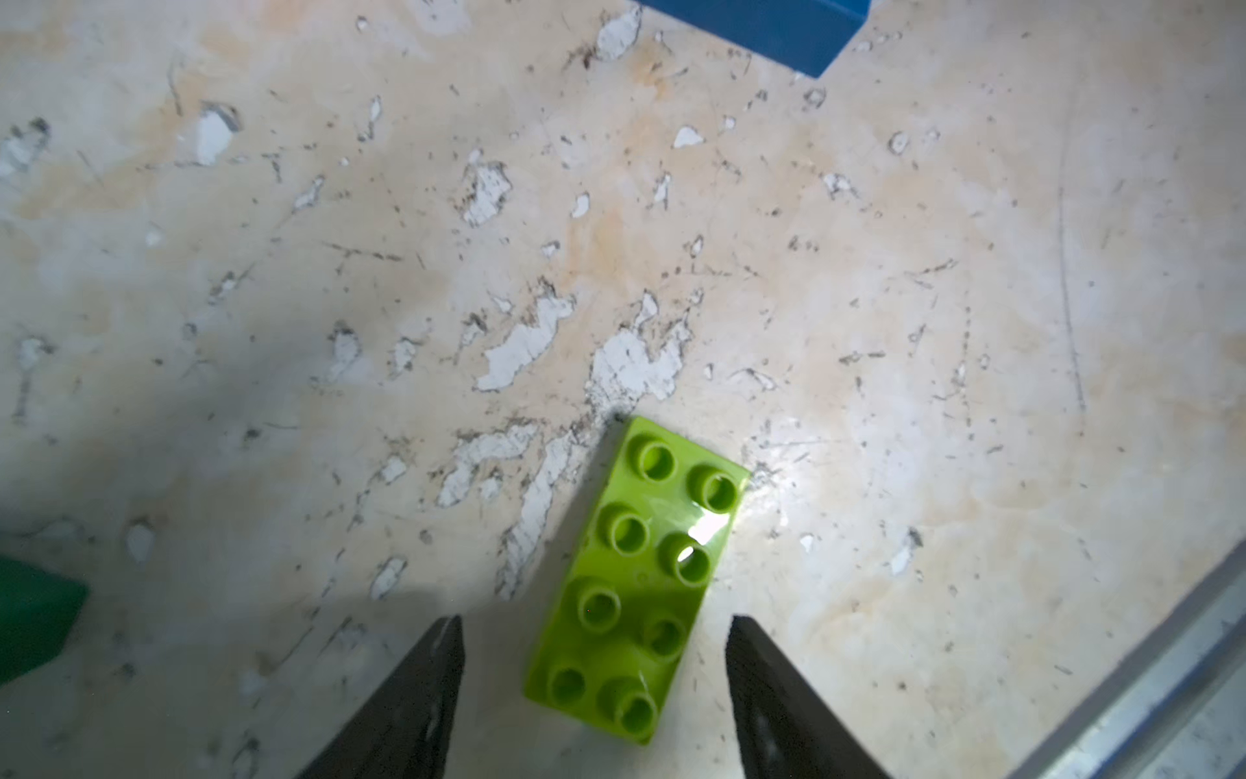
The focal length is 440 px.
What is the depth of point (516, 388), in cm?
10.8
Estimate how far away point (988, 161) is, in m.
0.130
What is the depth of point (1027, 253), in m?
0.130
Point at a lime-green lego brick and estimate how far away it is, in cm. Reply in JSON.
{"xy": [612, 644], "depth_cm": 9.8}
